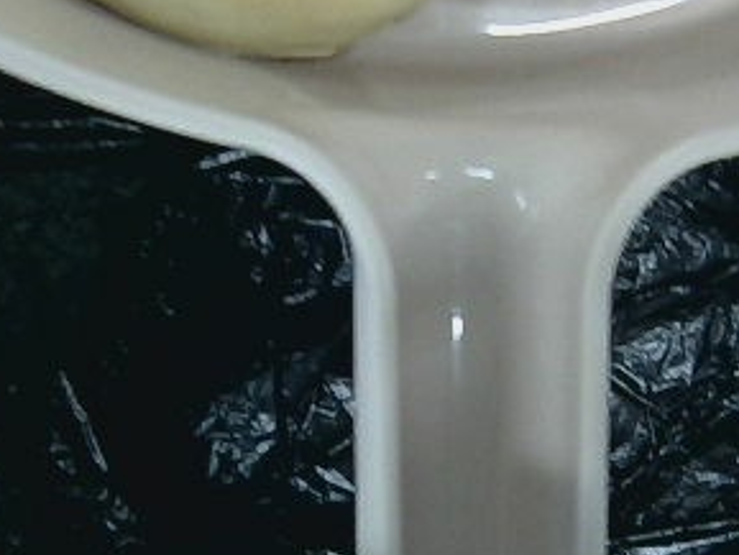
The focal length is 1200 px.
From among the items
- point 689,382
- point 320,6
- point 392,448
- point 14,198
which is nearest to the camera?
point 392,448

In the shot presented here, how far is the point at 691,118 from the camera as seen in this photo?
16.5 cm

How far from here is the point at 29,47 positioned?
156 mm

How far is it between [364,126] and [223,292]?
0.176 meters

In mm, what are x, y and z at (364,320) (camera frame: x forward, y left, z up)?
(148, 1, -5)

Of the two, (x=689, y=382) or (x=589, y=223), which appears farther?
(x=689, y=382)

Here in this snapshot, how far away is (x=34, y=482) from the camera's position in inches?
12.24

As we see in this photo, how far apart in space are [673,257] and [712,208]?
0.060ft

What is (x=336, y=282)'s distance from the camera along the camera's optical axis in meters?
0.339

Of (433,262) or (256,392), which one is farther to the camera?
(256,392)

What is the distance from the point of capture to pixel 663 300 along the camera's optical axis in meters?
0.372

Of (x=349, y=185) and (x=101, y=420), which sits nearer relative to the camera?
(x=349, y=185)

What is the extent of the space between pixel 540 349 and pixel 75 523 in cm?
20.1

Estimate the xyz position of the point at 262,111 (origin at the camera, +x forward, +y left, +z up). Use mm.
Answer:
(159, 14, 21)

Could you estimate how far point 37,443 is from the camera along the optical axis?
1.031ft

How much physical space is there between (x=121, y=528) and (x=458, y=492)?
0.631 feet

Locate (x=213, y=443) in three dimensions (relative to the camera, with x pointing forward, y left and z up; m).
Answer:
(0.328, 0.043, -0.046)

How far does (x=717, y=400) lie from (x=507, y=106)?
0.223 meters

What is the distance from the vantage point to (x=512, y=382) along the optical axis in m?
0.150

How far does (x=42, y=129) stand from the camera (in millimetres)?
309

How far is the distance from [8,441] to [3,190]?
0.065 m

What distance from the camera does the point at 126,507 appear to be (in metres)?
0.322

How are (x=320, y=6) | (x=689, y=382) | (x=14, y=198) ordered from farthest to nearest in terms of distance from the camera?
(x=689, y=382) → (x=14, y=198) → (x=320, y=6)
